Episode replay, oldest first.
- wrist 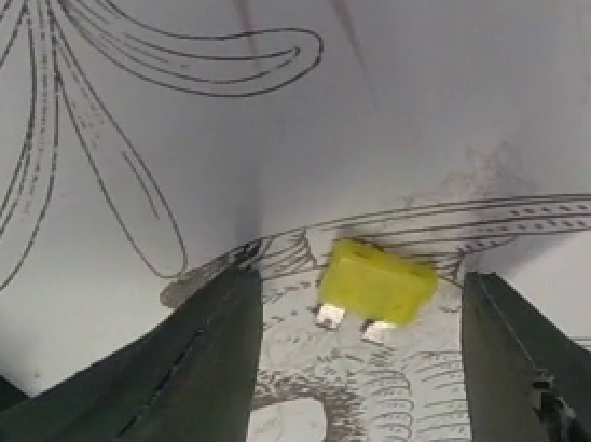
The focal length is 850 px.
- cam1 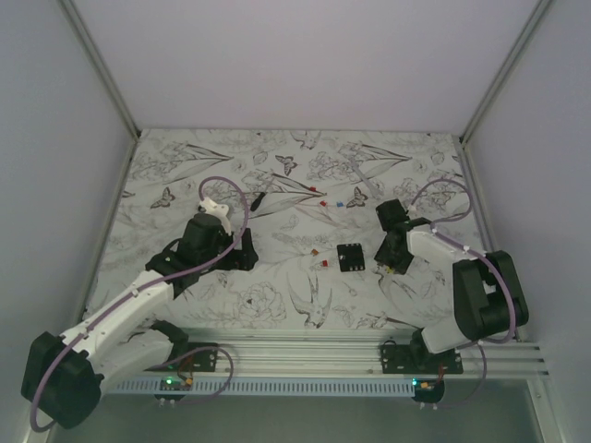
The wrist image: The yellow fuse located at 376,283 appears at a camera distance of 15 cm.
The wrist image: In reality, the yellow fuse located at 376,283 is 2 cm wide.
